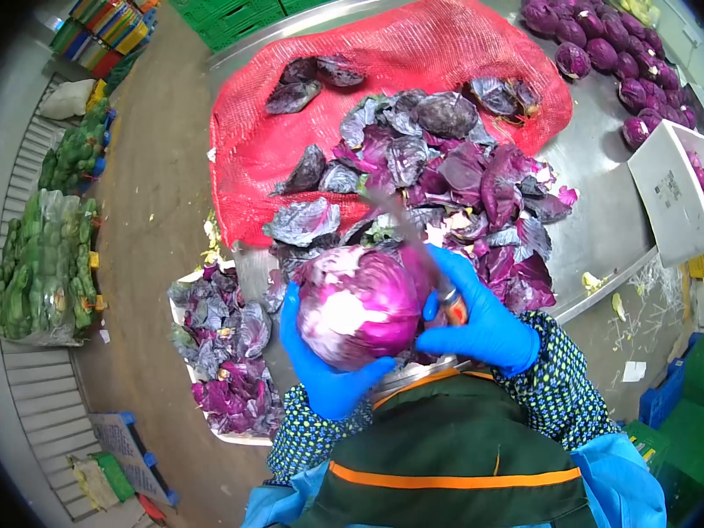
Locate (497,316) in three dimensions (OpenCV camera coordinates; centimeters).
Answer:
(13.0, 4.8, 21.5)

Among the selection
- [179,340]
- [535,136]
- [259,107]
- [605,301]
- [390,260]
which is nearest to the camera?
[390,260]

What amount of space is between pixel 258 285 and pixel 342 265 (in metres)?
0.392

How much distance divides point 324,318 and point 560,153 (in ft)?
2.102

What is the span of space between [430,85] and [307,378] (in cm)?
55.4

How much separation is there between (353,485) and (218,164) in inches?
21.86

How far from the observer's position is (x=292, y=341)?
0.237 metres

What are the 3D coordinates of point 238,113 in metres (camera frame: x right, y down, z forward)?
(-0.250, -0.325, 0.482)

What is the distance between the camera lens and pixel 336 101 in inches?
21.83

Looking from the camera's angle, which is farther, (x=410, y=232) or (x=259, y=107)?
(x=259, y=107)

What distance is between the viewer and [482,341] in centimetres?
19.9

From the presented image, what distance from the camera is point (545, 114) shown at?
0.373m

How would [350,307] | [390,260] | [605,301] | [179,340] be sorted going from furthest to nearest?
[605,301], [179,340], [390,260], [350,307]

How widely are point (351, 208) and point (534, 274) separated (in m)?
0.366

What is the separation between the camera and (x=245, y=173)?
0.551 m

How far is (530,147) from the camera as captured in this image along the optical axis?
1.382 ft

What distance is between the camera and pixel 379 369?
216 millimetres

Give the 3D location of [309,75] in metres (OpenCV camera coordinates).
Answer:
(-0.108, -0.453, 0.530)

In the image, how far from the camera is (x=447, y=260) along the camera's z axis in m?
0.229

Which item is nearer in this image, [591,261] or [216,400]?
[591,261]

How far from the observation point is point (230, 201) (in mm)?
453

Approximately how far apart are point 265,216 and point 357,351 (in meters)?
0.349

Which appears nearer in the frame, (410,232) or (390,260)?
(390,260)
